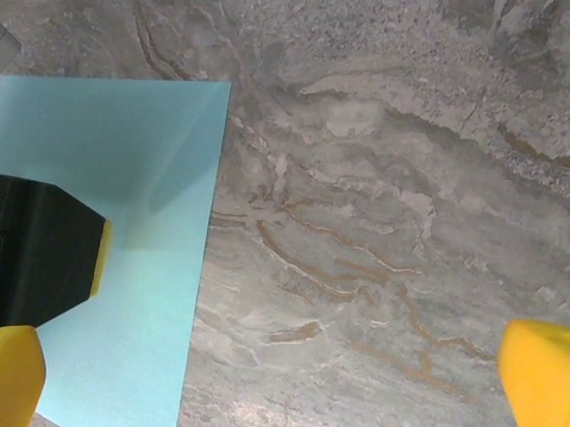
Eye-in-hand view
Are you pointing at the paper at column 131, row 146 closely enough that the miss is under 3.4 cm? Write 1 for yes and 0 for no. 0
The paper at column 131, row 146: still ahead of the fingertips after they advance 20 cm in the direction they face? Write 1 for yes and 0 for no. 0
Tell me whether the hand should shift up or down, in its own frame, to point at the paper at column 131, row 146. down
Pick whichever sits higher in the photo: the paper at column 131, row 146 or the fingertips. the paper at column 131, row 146
